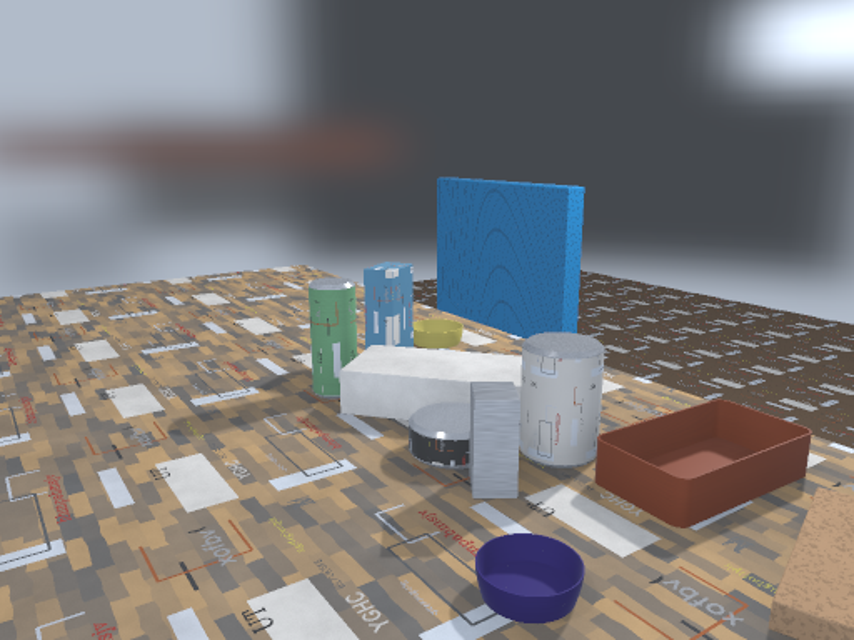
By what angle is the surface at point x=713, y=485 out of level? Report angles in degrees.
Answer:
90 deg
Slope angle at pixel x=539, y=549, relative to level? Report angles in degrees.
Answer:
80 deg
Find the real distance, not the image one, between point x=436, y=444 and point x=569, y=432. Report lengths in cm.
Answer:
11.9 centimeters
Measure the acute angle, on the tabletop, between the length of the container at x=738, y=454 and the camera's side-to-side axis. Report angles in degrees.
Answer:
32 deg
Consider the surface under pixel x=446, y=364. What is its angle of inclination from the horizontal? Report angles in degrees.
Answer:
0 deg
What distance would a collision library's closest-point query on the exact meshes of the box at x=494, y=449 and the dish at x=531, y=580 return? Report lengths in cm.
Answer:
8.8 centimeters
